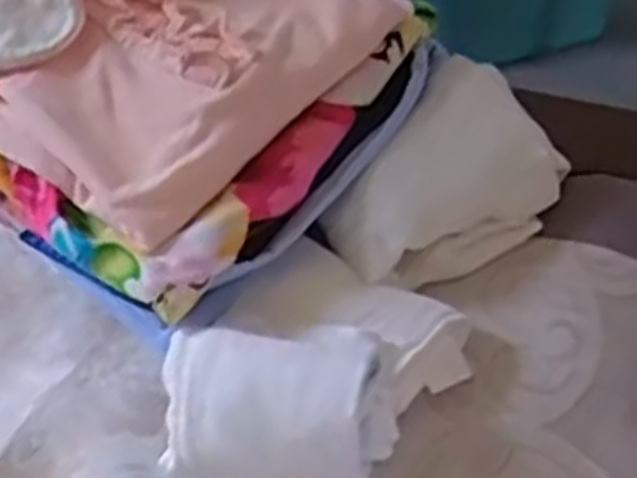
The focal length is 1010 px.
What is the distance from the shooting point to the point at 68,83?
0.504 meters

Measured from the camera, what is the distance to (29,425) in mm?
486

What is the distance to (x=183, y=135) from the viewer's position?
48.2 cm

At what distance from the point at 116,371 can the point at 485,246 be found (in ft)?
0.631

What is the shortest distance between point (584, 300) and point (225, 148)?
187 mm

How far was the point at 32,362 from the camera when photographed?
51.7 cm

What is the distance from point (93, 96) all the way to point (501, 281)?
21.9 cm

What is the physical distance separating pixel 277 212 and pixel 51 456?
0.153m

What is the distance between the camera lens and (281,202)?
1.575ft

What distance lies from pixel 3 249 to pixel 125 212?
5.15 inches

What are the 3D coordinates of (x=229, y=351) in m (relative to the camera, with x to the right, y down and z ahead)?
(-0.038, 0.048, 0.439)

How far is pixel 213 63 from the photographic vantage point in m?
0.483

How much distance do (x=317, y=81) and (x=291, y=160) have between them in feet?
0.140

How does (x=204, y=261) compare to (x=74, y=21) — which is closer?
(x=204, y=261)

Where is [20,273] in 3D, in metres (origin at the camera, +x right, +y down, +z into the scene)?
(-0.161, 0.018, 0.553)

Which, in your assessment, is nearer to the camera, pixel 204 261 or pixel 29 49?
pixel 204 261

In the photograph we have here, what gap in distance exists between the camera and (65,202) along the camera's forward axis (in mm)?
499

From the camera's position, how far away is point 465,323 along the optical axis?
1.535ft

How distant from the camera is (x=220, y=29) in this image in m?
0.503

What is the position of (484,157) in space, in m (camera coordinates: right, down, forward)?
(0.088, -0.043, 0.530)
